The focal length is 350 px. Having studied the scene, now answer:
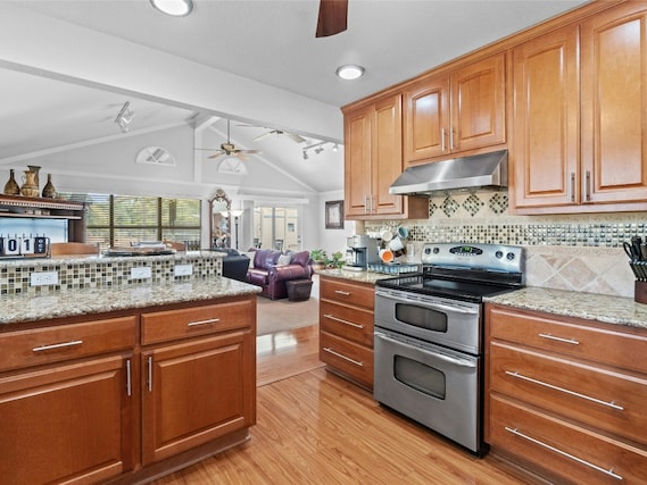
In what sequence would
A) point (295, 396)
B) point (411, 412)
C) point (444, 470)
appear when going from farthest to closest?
point (295, 396)
point (411, 412)
point (444, 470)

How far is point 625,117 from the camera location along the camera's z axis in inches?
68.2

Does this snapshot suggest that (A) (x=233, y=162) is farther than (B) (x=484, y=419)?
Yes

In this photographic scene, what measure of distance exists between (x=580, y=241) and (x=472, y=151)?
850mm

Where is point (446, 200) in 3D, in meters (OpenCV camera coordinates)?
(0.99, -0.34, 2.85)

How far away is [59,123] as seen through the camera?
5.22 meters

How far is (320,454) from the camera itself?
1.99 metres

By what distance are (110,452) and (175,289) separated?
0.83 metres

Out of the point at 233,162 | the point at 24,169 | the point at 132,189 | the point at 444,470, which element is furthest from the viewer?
the point at 233,162

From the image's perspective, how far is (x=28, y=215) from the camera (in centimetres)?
571

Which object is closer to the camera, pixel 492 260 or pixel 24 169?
pixel 492 260

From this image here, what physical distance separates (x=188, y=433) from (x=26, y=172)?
6087 mm

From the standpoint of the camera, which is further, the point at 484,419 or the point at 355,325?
the point at 355,325

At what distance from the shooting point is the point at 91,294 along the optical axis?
72.8 inches

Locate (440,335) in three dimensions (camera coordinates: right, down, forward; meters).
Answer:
(0.69, 0.55, 2.08)

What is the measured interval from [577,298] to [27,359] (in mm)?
2609

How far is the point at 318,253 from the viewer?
995cm

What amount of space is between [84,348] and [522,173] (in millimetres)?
2476

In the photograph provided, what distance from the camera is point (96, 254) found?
96.7 inches

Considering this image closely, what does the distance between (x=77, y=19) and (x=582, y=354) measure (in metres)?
3.10

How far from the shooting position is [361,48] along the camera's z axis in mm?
2253

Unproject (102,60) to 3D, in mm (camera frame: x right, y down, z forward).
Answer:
(-1323, -1092, 2126)

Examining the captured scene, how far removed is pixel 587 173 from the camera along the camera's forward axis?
1.86 meters
